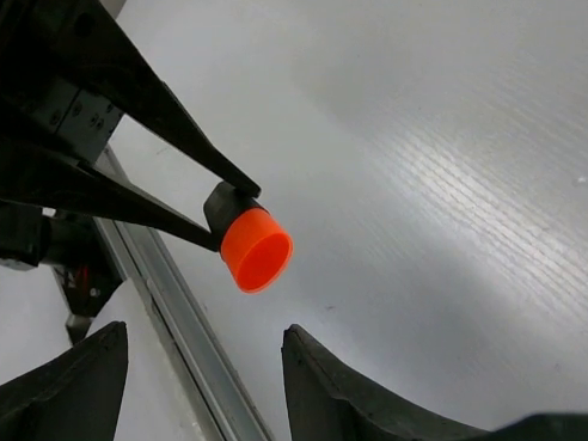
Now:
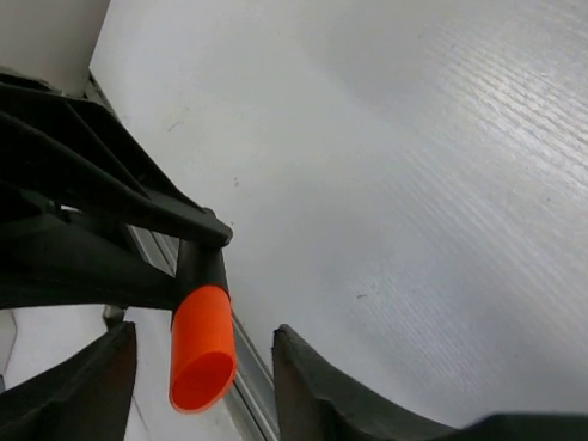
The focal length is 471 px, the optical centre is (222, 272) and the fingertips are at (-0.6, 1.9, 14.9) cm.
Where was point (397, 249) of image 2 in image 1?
[365, 267]
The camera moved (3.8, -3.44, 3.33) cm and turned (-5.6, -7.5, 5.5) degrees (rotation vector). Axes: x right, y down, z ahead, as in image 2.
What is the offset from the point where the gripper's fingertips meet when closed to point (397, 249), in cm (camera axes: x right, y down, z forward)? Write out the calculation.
Same point in image 1: (365, 267)
Lens distortion: small
With the camera's turn undone = (365, 267) rotated by (5.6, 7.5, -5.5) degrees = (433, 202)
Disparity in y = 202 - 249 = -47 px
Pixels from centre = 202 - 272 = -70 px
Depth = (focal length * move down - pixels from centre * move ahead) / disparity = (471 * (-3.44) - (-70) * 3.33) / (-47) = (-1620.24 - (-233.1)) / (-47) = -1387.14 / (-47) = 29.5 cm
Right of the camera = (x - centre x) * depth / focal length = (397 - 222) * 29.5 / 471 = 11.0 cm
Down from the camera = (y - centre y) * depth / focal length = (249 - 272) * 29.5 / 471 = -1.4 cm
Offset = (right, down, depth) - fingertips = (11.0, -1.4, 29.5) - (-0.6, 1.9, 14.9) = (11.6, -3.3, 14.6) cm
Between the fingers? no
